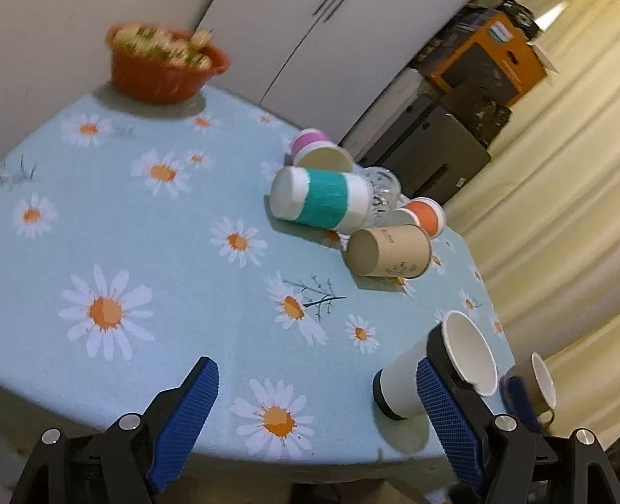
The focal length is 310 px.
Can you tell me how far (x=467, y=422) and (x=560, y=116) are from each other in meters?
1.470

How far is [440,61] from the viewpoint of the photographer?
1123 mm

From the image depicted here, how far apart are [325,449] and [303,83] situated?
5.271 feet

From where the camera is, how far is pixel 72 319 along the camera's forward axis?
5.60 inches

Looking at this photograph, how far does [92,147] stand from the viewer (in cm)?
22.9

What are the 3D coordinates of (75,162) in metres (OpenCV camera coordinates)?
(-0.210, -0.086, 0.207)

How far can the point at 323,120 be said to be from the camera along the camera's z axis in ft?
5.212

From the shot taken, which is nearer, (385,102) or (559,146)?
(559,146)

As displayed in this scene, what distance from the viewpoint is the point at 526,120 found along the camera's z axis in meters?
1.068

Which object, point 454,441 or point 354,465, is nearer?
point 454,441

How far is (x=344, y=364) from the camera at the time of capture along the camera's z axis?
9.71 inches

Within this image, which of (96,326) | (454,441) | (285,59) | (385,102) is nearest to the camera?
(454,441)

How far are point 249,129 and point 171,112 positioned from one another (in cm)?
12.2

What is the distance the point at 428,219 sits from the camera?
0.443m

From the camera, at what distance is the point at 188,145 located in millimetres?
315

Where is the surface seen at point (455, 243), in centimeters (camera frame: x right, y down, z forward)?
(33.6, -2.5, 65.5)

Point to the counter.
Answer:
[19,267]

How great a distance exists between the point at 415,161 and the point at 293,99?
0.734m
